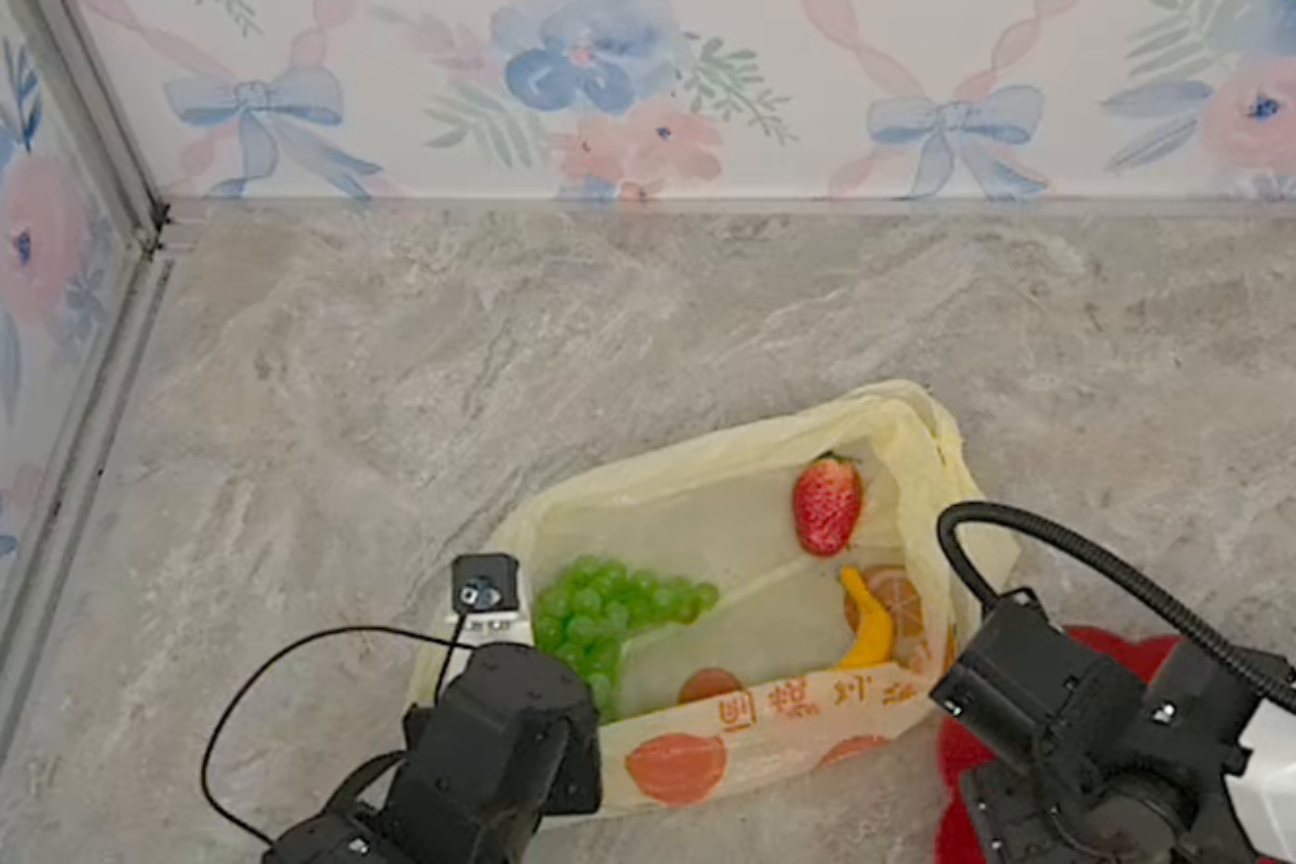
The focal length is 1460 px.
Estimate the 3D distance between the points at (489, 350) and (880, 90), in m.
0.376
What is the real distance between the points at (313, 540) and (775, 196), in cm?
47.7
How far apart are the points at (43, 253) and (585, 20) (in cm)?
45.6
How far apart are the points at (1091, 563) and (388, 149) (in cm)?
79.6
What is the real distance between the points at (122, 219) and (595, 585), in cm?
58.1
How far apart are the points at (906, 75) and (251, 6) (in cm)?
51.0
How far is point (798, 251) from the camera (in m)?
1.209
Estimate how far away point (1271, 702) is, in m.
0.590
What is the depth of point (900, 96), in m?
1.182
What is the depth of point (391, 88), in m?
1.173
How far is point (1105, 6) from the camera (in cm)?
111.4
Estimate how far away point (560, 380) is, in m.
1.117
